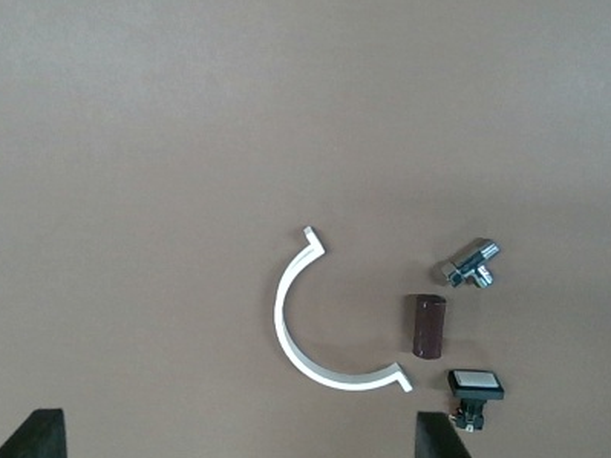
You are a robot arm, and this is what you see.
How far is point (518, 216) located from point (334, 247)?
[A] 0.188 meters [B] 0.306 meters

A

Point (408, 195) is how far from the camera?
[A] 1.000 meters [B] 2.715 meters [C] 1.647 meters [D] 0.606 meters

D

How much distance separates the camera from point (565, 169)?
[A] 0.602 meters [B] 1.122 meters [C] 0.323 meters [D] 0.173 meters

A

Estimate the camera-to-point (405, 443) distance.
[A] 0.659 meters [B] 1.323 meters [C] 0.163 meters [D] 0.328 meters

A

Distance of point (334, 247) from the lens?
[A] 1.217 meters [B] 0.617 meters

B

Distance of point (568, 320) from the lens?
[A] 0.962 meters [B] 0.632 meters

B

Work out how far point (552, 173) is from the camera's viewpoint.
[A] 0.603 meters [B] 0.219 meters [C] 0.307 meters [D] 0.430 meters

A

